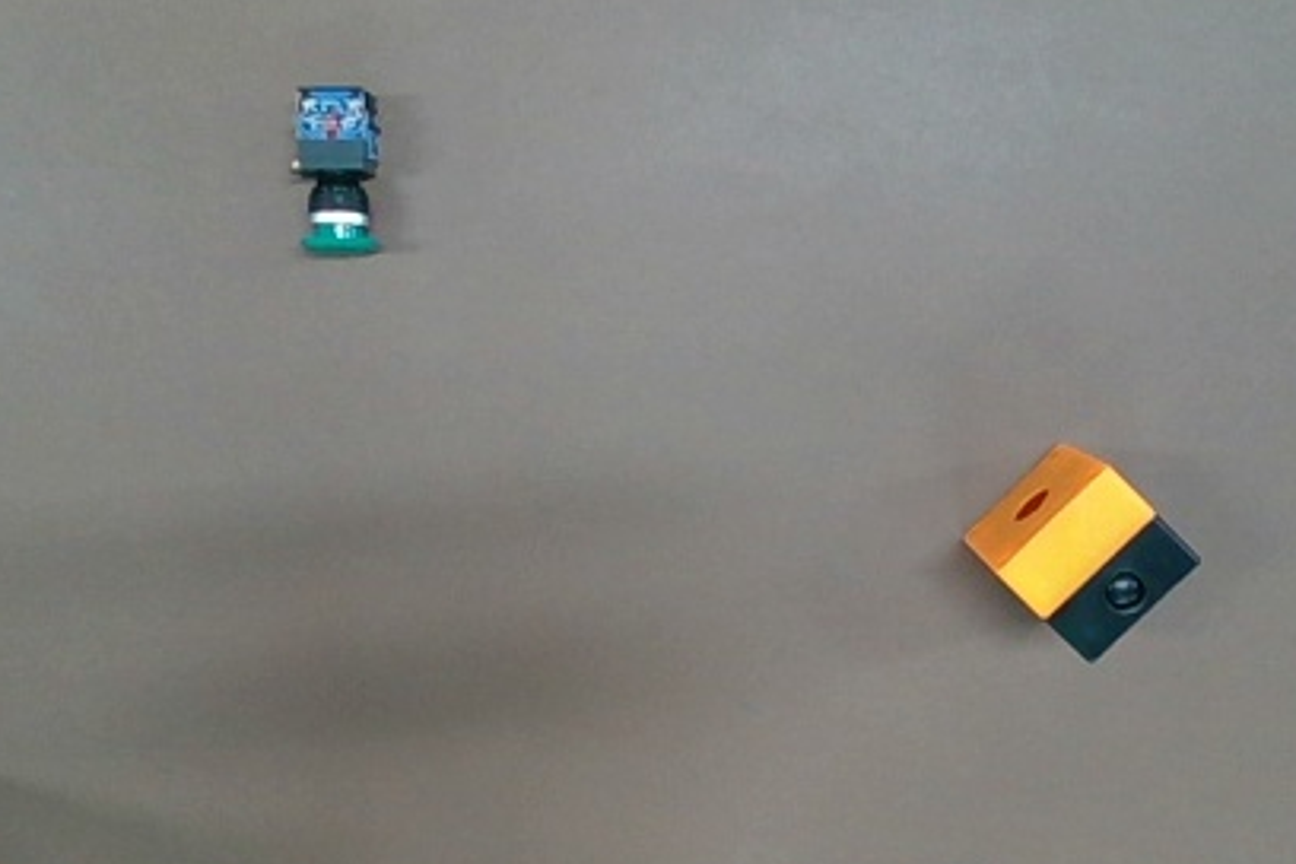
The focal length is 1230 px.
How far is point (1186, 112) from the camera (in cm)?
60.9
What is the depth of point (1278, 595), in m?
0.65
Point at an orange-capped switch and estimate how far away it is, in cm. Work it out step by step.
Position in the image: (1078, 544)
Endpoints: (1018, 484), (1146, 612)
Size in the image = √((1146 - 1018)² + (612 - 484)²) = 181 px
Real size ≈ 8.8 cm
Distance from the camera = focal length × real size / size in the image = 1230 × 8.8 / 181 = 59.8 cm
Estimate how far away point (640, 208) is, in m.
0.62
